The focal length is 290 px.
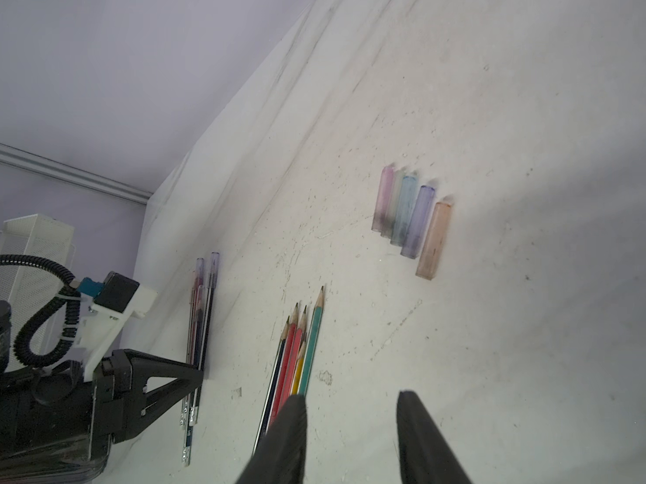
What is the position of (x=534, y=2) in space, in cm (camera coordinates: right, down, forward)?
(13.2, -13.9, 17.1)

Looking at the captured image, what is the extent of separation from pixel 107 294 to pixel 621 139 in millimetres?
413

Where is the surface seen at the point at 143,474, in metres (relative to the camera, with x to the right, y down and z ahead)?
(-0.257, 0.313, 0.449)

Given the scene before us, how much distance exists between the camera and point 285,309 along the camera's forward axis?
0.287 meters

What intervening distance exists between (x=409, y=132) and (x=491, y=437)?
0.623 ft

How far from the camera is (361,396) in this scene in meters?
0.202

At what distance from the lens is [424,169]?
20.5 centimetres

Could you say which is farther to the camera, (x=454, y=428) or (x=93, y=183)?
(x=93, y=183)

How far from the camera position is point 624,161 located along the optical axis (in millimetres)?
124

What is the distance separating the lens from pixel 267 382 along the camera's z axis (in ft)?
0.927

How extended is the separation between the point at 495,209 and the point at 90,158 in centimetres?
90.2

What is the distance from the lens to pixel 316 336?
246 millimetres

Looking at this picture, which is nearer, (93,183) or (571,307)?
(571,307)

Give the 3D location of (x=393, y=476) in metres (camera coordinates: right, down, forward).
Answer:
(0.043, 0.131, 0.174)

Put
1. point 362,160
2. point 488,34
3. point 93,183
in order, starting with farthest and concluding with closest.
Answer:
point 93,183
point 362,160
point 488,34

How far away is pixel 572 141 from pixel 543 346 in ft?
0.324

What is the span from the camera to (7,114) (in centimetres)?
63.7

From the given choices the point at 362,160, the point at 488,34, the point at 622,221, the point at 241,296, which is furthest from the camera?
the point at 241,296

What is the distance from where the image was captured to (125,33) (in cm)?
48.3

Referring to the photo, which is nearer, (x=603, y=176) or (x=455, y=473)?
(x=455, y=473)

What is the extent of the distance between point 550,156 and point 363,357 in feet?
0.535

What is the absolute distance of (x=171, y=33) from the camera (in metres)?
0.482

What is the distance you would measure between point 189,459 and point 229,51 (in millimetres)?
554
